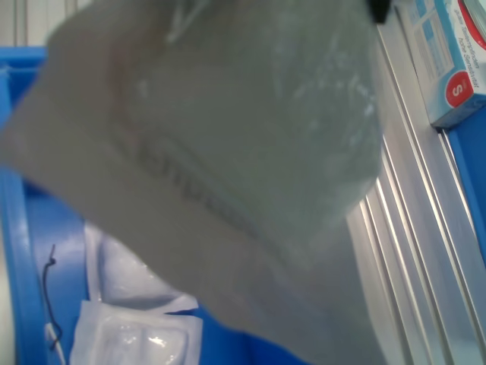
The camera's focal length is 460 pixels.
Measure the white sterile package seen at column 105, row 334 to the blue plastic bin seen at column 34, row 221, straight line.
93 millimetres
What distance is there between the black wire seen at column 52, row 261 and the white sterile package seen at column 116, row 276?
50 millimetres
